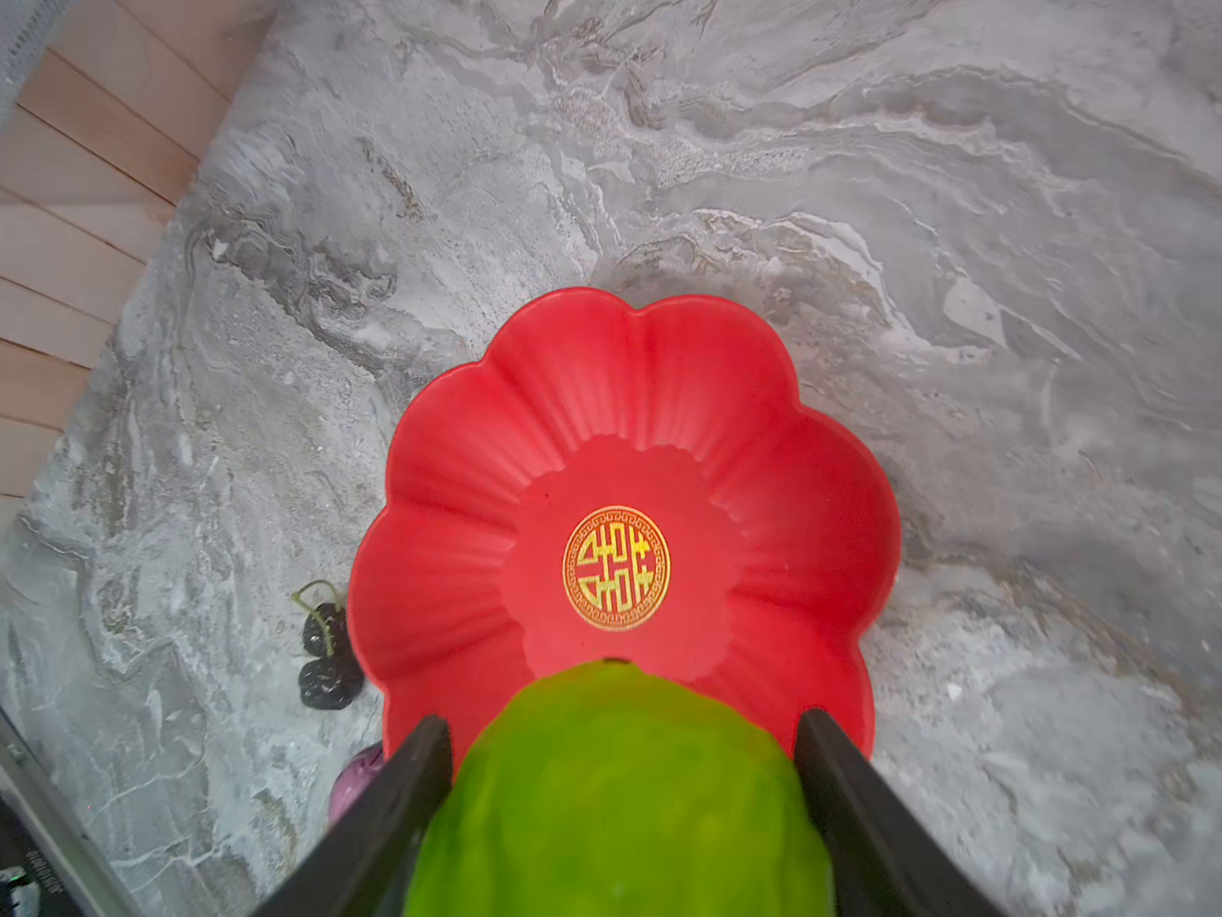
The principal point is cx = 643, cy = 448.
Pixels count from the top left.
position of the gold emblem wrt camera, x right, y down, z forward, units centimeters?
0.1, 5.9, 27.1
